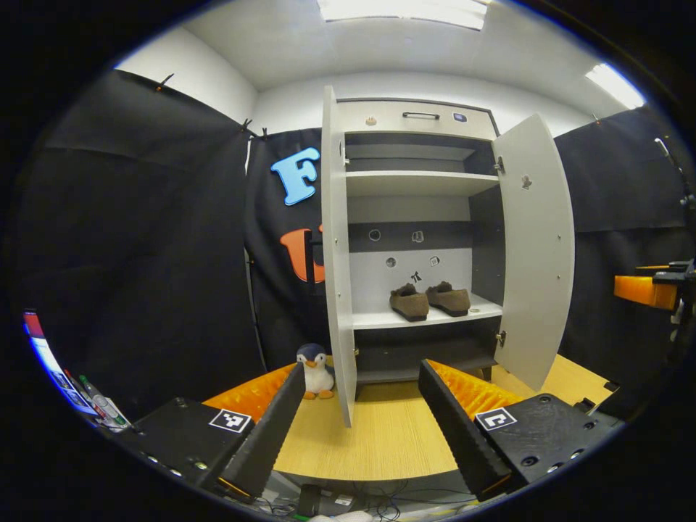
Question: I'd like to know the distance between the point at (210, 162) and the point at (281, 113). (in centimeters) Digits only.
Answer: 104.3

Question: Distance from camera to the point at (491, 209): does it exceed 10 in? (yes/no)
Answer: yes

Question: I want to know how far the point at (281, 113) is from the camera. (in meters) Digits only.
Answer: 1.411

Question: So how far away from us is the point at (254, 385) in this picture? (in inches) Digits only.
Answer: 4.4

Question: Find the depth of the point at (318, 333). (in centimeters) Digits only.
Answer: 109.8

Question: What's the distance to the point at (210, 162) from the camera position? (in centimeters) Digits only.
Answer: 77.4

